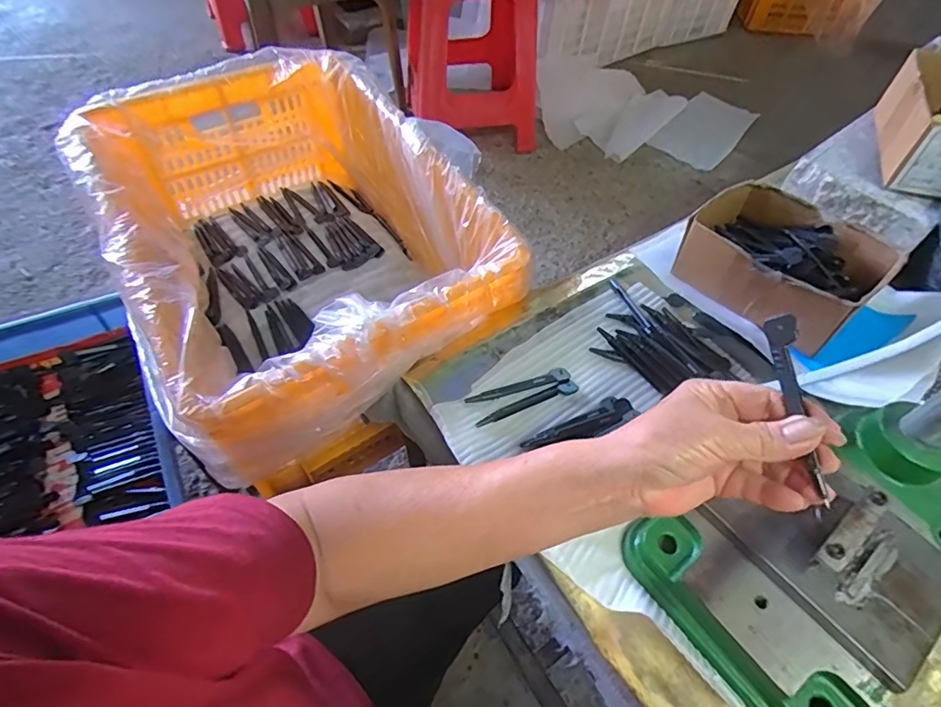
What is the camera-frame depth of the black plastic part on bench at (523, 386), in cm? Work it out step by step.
Opposite edges: (464, 399), (570, 373)
Real span across the line of sight: about 9.6 cm
Span in pixels = sqrt((570 - 464)^2 + (399 - 373)^2) = 109 px
Focal length: about 520 px
Distance from the camera = focal length * real span / span in pixels = 520 * 9.6 / 109 = 45.8 cm
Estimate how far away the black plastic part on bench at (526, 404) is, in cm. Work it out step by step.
Opposite edges: (475, 424), (579, 387)
Real span across the line of sight: about 9.5 cm
Span in pixels = sqrt((579 - 475)^2 + (424 - 387)^2) = 110 px
Distance from the camera = focal length * real span / span in pixels = 520 * 9.5 / 110 = 44.9 cm
